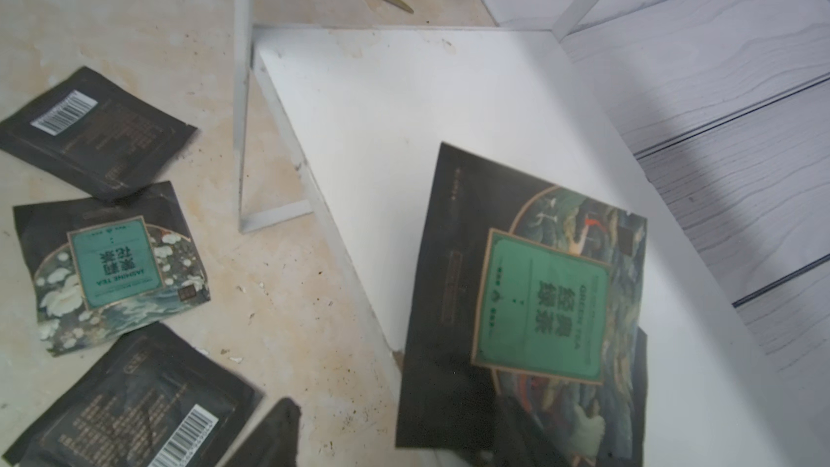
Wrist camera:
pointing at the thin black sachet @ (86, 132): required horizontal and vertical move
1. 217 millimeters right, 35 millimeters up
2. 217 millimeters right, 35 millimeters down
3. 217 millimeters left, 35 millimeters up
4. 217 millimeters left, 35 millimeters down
3
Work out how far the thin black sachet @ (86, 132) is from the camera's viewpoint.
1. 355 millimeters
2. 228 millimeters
2
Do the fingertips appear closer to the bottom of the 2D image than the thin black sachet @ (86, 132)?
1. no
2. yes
2
